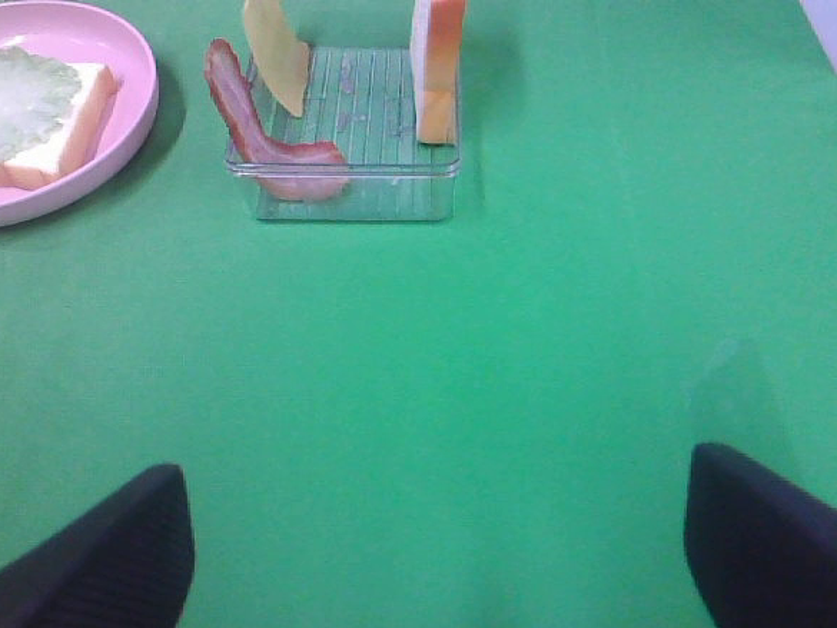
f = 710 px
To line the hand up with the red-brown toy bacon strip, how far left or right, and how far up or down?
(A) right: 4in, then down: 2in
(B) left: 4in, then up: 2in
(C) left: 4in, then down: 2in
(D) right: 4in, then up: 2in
B
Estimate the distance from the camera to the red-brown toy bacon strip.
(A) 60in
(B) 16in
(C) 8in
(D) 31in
B
